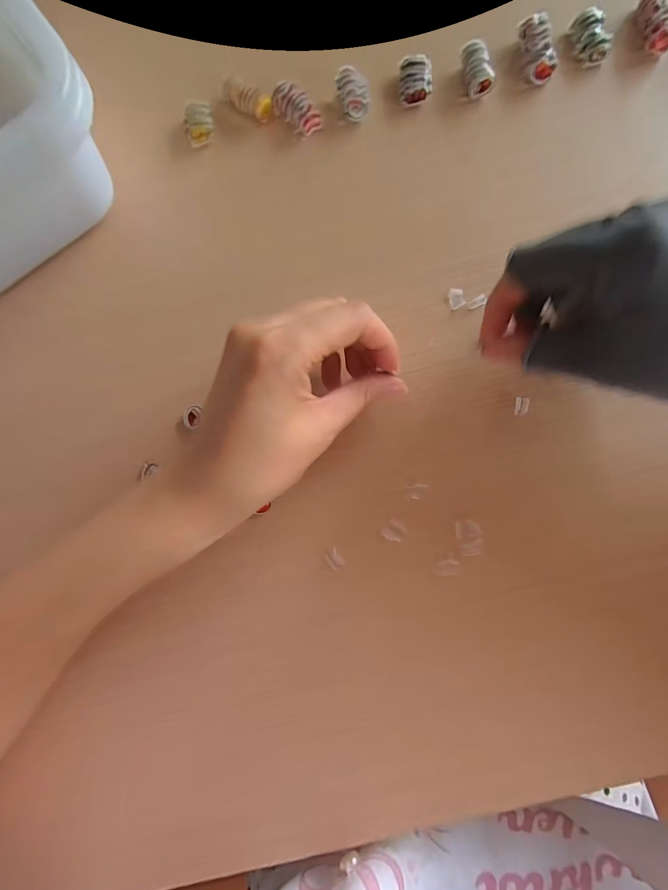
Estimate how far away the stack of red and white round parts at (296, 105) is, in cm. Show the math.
Opposite edges: (274, 88), (319, 130)
True span ≈ 4.0 cm
Span in the image = √((319 - 274)² + (130 - 88)²) = 62 px
Focal length ≈ 390 px
Depth = focal length × true span / span in the image = 390 × 4.0 / 62 = 25.2 cm
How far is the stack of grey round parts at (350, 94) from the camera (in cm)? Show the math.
Opposite edges: (349, 64), (355, 124)
True span ≈ 3.8 cm
Span in the image = √((355 - 349)² + (124 - 64)²) = 60 px
Depth = focal length × true span / span in the image = 390 × 3.8 / 60 = 24.7 cm
